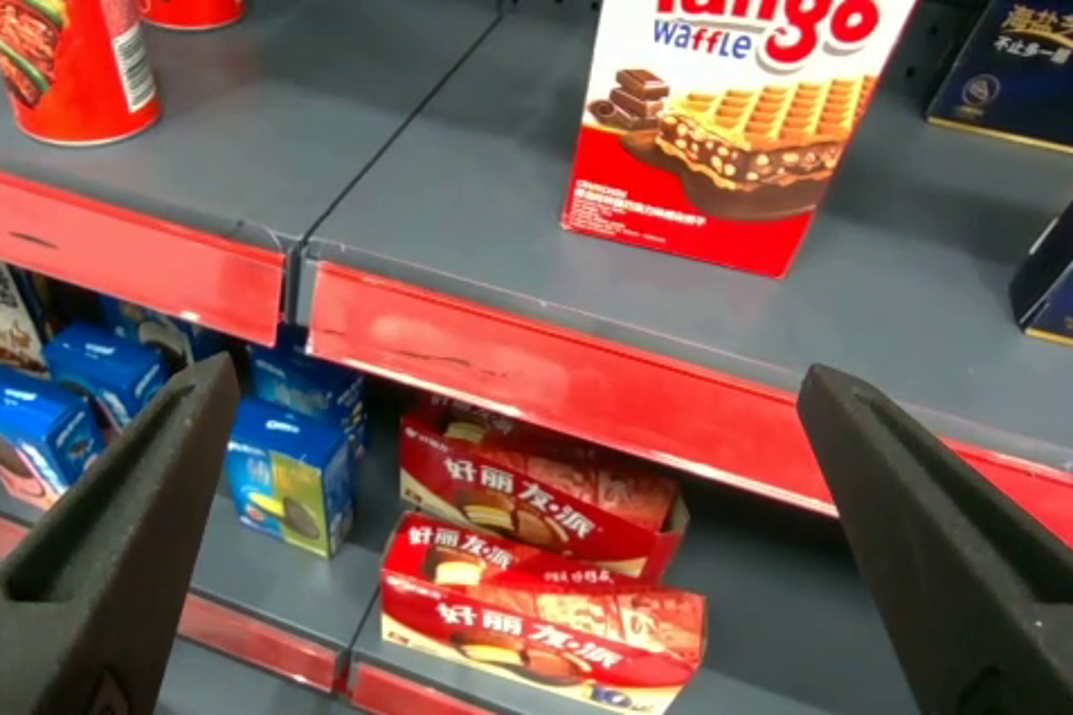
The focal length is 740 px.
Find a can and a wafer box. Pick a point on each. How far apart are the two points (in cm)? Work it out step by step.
Can: pixel (66, 46), depth ≈ 32.0 cm
Wafer box: pixel (732, 79), depth ≈ 26.6 cm
Gap in the image plane ≈ 27.5 cm
Depth gap = 32.0 − 26.6 = 5.4 cm
Total distance = √(gap in the image plane² + depth gap²) = √(27.5² + 5.4²) = 28.0 cm
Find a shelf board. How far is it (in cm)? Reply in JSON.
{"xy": [592, 333], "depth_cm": 29.7}
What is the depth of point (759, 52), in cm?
25.7
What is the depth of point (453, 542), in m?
0.561
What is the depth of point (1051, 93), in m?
0.406
